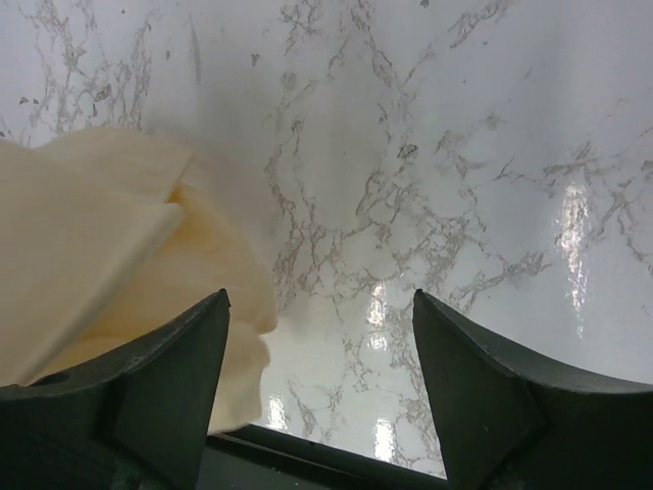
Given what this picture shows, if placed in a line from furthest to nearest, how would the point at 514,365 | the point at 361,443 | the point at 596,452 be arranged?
the point at 361,443 > the point at 514,365 > the point at 596,452

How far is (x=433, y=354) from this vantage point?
0.126 m

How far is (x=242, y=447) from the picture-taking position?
373mm

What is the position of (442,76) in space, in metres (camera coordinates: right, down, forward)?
(0.067, -0.097, 0.226)

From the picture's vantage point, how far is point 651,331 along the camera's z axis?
8.16 inches

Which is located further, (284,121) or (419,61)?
(284,121)

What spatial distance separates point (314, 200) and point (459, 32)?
0.134 m

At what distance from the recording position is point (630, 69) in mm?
189

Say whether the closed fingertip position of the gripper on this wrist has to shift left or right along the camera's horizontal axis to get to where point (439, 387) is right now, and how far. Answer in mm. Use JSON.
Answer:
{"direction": "right", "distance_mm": 36}

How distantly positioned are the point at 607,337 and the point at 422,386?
11.4 cm

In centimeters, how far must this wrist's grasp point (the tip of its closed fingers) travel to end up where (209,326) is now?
4.2

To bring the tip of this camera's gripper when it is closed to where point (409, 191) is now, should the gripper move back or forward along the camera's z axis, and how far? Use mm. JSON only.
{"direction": "forward", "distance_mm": 100}

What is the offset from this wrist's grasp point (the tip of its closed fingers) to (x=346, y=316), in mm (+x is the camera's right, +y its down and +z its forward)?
(18, 31, 140)

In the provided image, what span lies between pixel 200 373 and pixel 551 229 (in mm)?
196

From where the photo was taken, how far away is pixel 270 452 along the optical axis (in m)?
0.357

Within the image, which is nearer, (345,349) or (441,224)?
(441,224)

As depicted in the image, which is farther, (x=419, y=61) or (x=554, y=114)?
(x=419, y=61)

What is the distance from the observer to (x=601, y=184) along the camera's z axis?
0.667ft

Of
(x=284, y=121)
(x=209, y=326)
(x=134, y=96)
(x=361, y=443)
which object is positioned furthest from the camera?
(x=134, y=96)

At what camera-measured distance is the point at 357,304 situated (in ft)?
0.928

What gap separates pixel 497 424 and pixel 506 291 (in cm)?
17.3

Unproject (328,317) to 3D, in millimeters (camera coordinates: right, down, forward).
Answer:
(3, 53, 296)

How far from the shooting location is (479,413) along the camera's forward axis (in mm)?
88

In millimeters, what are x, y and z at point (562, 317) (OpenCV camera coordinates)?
(135, 41, 225)

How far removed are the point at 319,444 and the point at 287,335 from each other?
9.8 cm

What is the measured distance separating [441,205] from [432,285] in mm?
51

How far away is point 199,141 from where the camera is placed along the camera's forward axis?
31.5 cm
